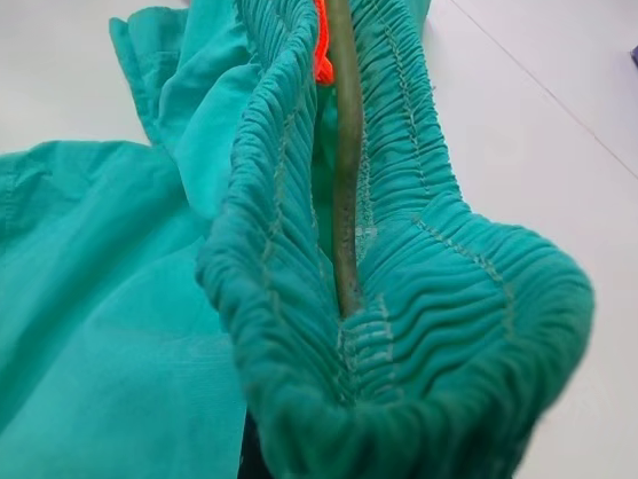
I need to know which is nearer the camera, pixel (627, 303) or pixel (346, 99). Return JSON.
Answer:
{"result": "pixel (346, 99)"}
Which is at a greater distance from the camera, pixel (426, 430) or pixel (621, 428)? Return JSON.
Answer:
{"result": "pixel (621, 428)"}
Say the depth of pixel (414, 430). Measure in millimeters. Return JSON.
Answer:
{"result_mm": 60}
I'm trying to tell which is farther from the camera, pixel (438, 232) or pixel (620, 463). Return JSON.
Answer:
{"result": "pixel (620, 463)"}
